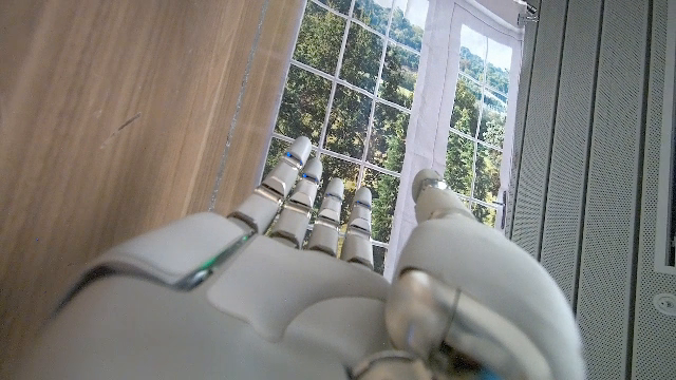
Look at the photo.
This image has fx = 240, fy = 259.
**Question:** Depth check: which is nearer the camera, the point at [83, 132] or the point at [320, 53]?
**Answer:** point at [83, 132]

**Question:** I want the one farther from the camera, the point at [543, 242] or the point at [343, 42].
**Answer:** point at [543, 242]

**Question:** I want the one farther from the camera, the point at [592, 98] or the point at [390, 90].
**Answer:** point at [592, 98]

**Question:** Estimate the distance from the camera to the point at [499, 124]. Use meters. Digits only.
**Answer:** 0.847

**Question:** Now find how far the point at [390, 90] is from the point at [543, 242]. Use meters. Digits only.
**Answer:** 1.286

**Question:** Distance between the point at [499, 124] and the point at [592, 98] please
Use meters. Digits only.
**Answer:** 0.899

